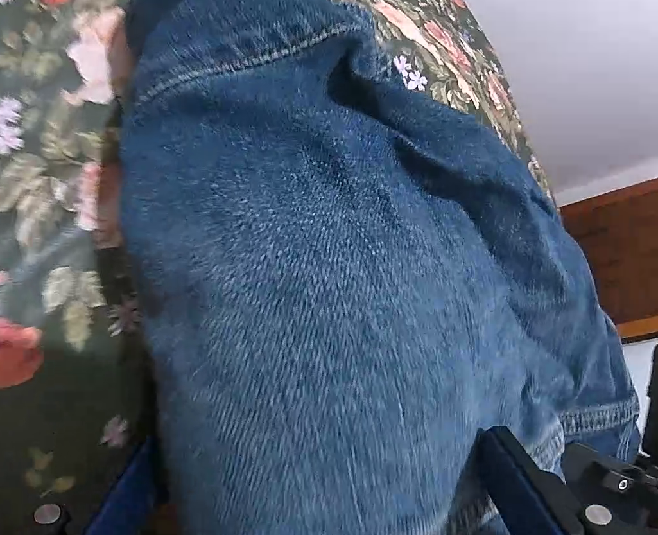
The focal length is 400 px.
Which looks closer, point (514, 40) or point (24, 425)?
point (24, 425)

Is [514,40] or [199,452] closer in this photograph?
[199,452]

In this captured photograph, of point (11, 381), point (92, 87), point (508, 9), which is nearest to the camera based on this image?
point (11, 381)

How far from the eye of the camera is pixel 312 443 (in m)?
0.079

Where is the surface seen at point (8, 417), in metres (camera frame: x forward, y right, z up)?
(0.092, -0.107, -0.045)

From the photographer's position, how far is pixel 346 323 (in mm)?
88

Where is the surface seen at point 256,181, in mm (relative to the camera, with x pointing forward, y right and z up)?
(99, -19, 23)

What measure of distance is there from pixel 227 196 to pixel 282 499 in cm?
7.4

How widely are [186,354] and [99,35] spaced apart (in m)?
0.141

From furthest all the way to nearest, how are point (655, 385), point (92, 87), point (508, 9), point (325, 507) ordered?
point (508, 9)
point (655, 385)
point (92, 87)
point (325, 507)

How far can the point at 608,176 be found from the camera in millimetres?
1810

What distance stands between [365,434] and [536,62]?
1.717 m

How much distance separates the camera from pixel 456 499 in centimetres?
9.0

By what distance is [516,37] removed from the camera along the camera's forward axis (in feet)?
3.952

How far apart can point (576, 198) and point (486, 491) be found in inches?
92.72

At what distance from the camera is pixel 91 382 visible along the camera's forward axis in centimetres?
11.4

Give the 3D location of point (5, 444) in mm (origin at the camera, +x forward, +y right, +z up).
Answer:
(88, -108, -54)

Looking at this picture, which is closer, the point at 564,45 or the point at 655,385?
the point at 655,385

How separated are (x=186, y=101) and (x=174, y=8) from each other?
0.045 metres

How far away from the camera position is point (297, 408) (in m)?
0.081

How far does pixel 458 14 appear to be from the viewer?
42.1cm

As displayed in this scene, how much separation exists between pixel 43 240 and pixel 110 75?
7.2 cm

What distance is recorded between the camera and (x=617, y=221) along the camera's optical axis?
1.698 m
